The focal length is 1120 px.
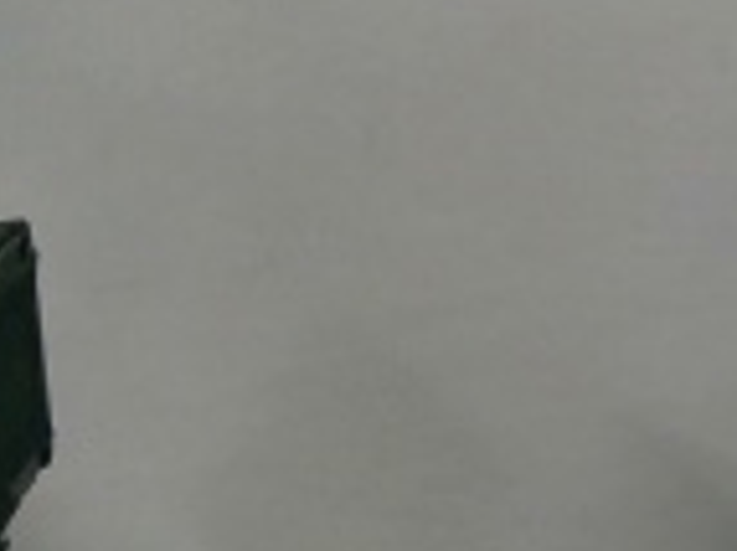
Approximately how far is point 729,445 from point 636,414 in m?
0.01

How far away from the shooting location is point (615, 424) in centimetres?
12.9

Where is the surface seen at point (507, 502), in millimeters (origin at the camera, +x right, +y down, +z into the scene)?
(16, 25, 125)

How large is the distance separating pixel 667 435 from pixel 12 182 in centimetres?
8.6

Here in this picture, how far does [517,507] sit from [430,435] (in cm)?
1.3

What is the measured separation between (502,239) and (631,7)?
4.4 cm

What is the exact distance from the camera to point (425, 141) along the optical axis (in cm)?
14.6

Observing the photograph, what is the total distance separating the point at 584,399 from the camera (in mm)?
131

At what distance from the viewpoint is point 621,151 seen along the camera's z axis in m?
0.15

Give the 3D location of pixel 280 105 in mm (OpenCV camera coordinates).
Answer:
(-11, -23, 148)

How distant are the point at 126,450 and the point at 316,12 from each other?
6.7 cm

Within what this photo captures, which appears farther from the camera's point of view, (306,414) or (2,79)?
(2,79)

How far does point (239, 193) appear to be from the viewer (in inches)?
5.59

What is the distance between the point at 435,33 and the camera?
0.509 feet

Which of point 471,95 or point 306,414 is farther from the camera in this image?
point 471,95

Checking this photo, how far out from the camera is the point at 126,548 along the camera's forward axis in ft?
0.40

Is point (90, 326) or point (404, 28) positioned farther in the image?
point (404, 28)

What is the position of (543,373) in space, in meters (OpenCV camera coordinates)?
(0.021, 0.011, 0.132)

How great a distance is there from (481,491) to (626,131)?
0.176 ft

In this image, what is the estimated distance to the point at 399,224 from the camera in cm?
14.1

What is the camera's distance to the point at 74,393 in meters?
0.13
